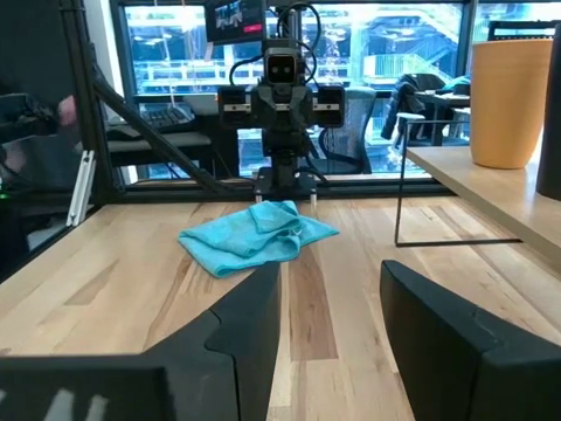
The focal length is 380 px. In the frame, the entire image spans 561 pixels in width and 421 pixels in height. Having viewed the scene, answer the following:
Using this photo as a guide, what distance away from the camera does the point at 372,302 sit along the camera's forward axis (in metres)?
0.430

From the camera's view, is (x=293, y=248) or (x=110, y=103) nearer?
(x=293, y=248)

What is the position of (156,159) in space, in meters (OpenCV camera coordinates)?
(-0.333, -0.137, 1.033)

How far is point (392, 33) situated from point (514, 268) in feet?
11.681

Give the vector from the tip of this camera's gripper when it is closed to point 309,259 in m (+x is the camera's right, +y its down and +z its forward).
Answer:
(0.025, 0.049, 0.426)

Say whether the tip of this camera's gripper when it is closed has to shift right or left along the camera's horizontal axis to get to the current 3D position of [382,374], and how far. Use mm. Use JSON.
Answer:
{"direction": "right", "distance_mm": 74}

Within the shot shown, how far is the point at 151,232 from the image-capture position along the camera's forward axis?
0.643m

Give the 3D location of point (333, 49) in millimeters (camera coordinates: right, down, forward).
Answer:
(507, -1523, 3560)

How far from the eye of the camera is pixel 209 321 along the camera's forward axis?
0.069m

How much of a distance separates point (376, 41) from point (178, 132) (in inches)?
116.83

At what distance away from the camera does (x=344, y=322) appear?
39.8 cm

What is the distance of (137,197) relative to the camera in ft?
2.571

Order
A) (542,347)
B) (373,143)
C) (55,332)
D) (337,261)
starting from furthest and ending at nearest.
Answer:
(373,143)
(337,261)
(55,332)
(542,347)

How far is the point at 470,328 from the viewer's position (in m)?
0.065

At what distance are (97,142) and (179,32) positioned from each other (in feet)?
10.133

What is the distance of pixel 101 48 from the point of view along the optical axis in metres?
3.343

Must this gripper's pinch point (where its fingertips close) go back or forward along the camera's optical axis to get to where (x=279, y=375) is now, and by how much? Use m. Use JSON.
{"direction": "forward", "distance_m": 0.222}

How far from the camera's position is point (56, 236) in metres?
0.640

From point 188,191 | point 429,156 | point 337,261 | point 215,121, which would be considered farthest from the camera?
point 215,121

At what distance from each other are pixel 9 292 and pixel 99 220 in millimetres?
240

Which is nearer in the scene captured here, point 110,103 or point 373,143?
point 110,103

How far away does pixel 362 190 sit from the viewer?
2.581 feet

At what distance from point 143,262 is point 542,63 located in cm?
51.9

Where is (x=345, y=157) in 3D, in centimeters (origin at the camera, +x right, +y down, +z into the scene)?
(51.0, -41.6, 294.0)

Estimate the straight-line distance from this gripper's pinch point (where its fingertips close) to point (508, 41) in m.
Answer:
0.346

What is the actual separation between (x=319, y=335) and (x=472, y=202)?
193 millimetres
